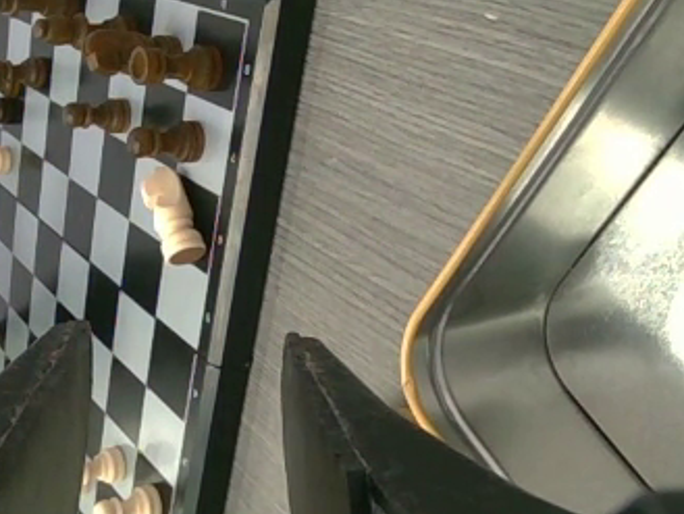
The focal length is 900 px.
How much distance lies between pixel (121, 217) and pixel (410, 17), point to point, in cm? A rough figure will do. Don't use digits. Seventeen centimetres.
How far away from the viewer does pixel (410, 306) sit, in cm? A rough figure will do. Don't use digits. Twenty-nine centimetres.
How far does pixel (121, 217) lie from the point of view of this shot, in cm? A rough figure will do. Don't use digits. Thirty-nine centimetres.
Can you tell if pixel (560, 321) is closer to the camera than pixel (362, 175)? Yes.
depth of pixel (156, 427)
Report lengths in cm. A rough figure will do. Don't use digits. Thirty-eight centimetres.
dist pixel (410, 306) to pixel (362, 175), in cm? A rough figure will do. Don't use digits. Five centimetres.
Measure the straight-line distance from pixel (156, 427) to pixel (219, 354). Report lengths in cm. A rough figure will do. Don't use digits. Six centimetres.
